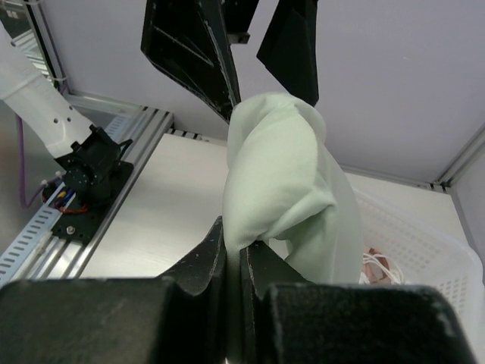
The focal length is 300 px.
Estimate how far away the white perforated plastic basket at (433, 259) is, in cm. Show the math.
True size ≈ 10.4 cm
Edges: (404, 276), (443, 233)
Apparent size = √((443 − 404)² + (276 − 233)²) = 58 px
Distance from the camera = focal length × true size / apparent size = 300 × 10.4 / 58 = 53.8 cm
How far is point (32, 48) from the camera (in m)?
0.764
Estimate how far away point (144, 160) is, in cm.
65.6
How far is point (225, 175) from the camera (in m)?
0.658
